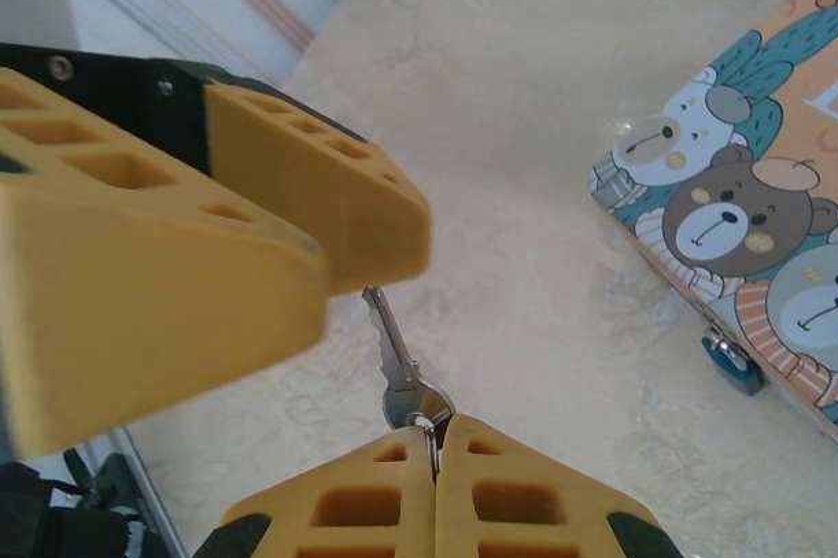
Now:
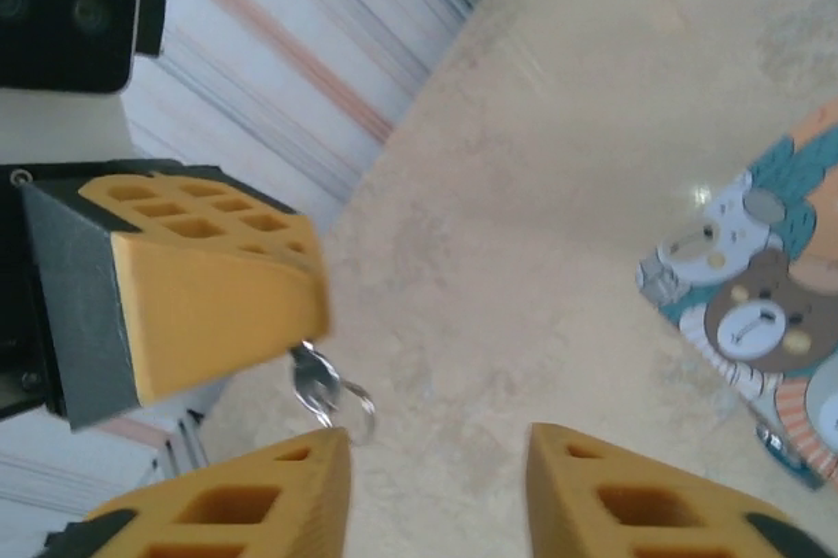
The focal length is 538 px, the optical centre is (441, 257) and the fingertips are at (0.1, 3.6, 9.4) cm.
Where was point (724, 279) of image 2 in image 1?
[684, 179]
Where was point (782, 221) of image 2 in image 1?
[746, 119]
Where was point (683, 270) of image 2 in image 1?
[640, 172]
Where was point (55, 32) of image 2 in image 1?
out of view
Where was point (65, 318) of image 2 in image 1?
out of view
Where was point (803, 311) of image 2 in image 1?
[766, 212]
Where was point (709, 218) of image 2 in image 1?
[669, 118]
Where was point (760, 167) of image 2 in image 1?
[724, 64]
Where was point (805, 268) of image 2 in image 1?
[770, 166]
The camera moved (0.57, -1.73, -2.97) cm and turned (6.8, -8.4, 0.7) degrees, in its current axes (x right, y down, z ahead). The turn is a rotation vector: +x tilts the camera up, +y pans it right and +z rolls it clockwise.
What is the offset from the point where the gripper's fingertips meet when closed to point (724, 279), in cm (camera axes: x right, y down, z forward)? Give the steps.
Same point in image 1: (684, 179)
Lens distortion: small
Without the rotation = (684, 179) rotated by (-6.8, 8.4, -0.7) degrees = (782, 236)
Disparity in x = 782 - 724 = 58 px
Pixels from centre = 782 - 441 = 341 px
Depth = (focal length * move right - pixels from centre * move ahead) / disparity = (538 * 0.57 - 341 * (-2.97)) / 58 = (306.66 - (-1012.77)) / 58 = 1319.43 / 58 = 22.7 cm
Right of the camera = (x - centre x) * depth / focal length = (724 - 441) * 22.7 / 538 = 11.9 cm
Down from the camera = (y - centre y) * depth / focal length = (279 - 257) * 22.7 / 538 = 0.9 cm
Offset = (right, down, depth) - fingertips = (11.9, 0.9, 22.7) - (0.1, 3.6, 9.4) = (11.8, -2.7, 13.3) cm
Between the fingers? no
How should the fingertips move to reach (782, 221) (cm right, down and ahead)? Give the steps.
Same point in image 1: (746, 119)
Lens distortion: small
Without the rotation = (746, 119) rotated by (-6.8, 8.4, -0.7) degrees = (849, 171)
Disparity in x = 849 - 782 = 67 px
Pixels from centre = 849 - 441 = 408 px
Depth = (focal length * move right - pixels from centre * move ahead) / disparity = (538 * 0.57 - 408 * (-2.97)) / 67 = (306.66 - (-1211.76)) / 67 = 1518.42 / 67 = 22.7 cm
Right of the camera ≈ 14.6 cm
Down from the camera ≈ -1.5 cm
Offset = (right, down, depth) - fingertips = (14.6, -1.5, 22.7) - (0.1, 3.6, 9.4) = (14.5, -5.1, 13.3) cm
Between the fingers? no
